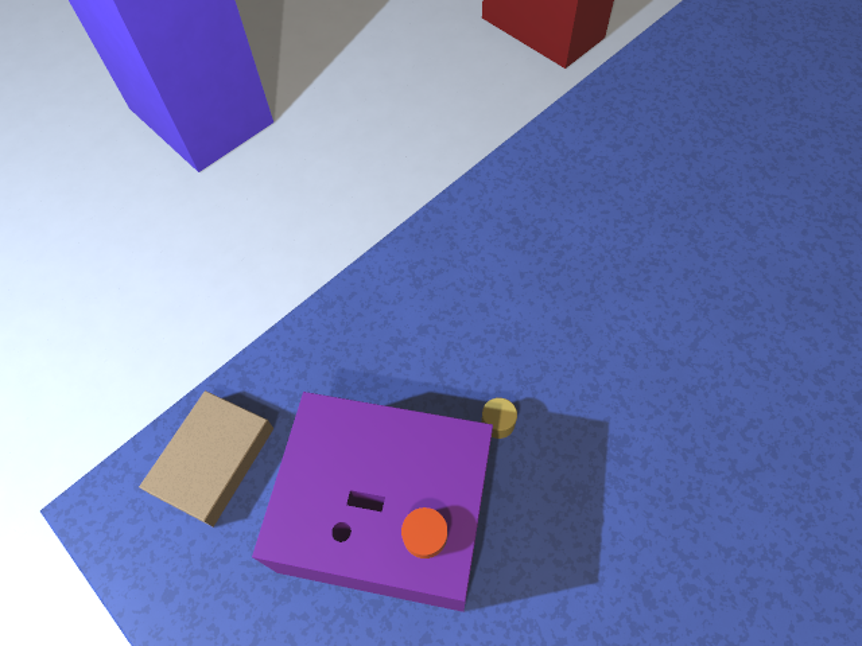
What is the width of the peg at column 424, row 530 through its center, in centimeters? 2.9 centimeters
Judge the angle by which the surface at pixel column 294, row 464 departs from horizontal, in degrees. 0°
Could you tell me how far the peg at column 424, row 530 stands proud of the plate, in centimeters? 1.4 centimeters
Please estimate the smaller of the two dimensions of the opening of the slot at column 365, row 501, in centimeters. 1.0 centimeters
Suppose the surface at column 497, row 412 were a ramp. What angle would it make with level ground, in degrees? 0°
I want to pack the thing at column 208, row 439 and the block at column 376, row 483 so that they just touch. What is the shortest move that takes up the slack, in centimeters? 3.6 centimeters
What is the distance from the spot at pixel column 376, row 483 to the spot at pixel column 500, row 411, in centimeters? 12.4 centimeters
